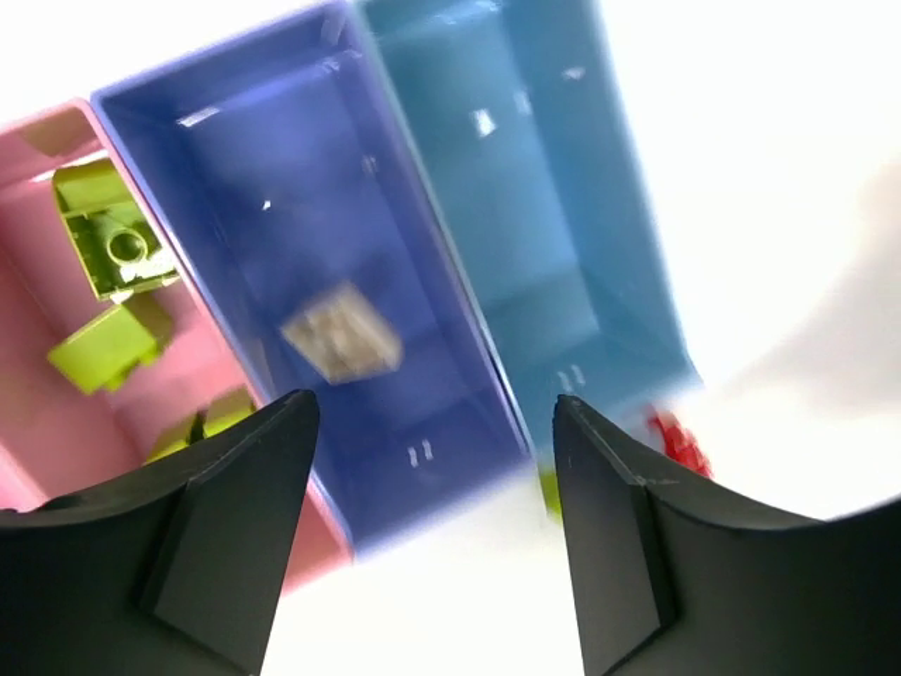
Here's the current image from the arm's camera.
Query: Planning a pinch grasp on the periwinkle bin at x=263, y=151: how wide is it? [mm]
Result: 74 mm
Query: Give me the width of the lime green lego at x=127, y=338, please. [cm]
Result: 2.2 cm
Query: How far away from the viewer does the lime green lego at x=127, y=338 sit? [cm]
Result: 19.5 cm
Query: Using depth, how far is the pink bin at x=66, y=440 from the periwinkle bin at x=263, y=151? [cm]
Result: 12.8 cm
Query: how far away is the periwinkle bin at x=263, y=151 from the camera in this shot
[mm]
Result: 220 mm
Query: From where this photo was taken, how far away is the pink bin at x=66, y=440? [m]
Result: 0.190 m
